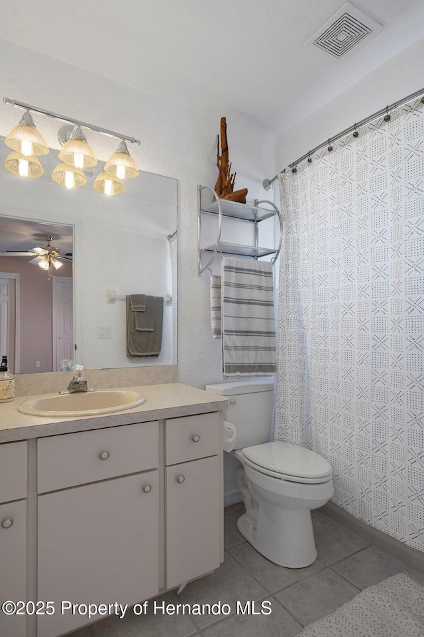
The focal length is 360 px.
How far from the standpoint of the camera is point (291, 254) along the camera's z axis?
2.25 m

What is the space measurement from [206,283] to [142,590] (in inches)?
58.6

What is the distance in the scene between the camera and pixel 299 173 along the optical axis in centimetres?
222

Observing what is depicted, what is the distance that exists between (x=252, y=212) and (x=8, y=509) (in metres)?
1.90

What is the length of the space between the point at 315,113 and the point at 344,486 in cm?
215

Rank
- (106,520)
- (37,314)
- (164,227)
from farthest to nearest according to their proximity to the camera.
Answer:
(164,227), (37,314), (106,520)

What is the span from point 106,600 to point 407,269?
1787mm

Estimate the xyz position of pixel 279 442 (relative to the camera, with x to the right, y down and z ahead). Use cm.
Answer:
(39, 71, 207)

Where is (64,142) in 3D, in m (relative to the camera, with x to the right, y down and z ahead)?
(-0.69, -0.83, 1.69)

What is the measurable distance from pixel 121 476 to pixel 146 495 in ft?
0.42

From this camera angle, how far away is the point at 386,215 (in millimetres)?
1733

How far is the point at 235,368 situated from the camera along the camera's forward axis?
2.04m

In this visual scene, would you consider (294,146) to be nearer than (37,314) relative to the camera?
No

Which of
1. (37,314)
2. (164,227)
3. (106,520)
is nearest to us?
(106,520)

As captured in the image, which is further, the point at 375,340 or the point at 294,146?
the point at 294,146

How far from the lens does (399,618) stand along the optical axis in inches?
52.7

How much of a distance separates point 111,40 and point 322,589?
8.40 feet

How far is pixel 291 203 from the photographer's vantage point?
2.27 metres

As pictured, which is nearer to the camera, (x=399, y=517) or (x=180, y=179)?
(x=399, y=517)

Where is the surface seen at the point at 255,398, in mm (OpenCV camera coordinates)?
(258, 475, 2135)

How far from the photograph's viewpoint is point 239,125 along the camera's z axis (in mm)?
2295

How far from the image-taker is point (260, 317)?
215 centimetres

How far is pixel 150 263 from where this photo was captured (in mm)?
1930
